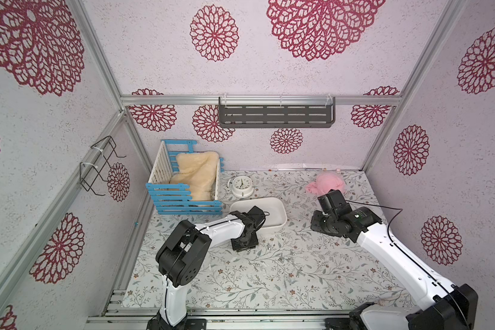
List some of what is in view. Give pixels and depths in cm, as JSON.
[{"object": "cream fluffy cloth", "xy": [205, 164], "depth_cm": 111.9}, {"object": "white round alarm clock", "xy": [241, 186], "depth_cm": 111.6}]
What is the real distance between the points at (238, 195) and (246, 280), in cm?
41.6
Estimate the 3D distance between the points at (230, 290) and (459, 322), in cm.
63.8
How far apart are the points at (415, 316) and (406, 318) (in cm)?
2.2
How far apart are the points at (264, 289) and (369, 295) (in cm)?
39.0
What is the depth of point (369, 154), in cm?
118.4
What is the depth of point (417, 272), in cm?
43.8
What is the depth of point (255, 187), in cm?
116.3
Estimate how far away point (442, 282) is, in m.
0.42
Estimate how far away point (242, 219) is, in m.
0.69
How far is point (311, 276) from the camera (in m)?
0.88
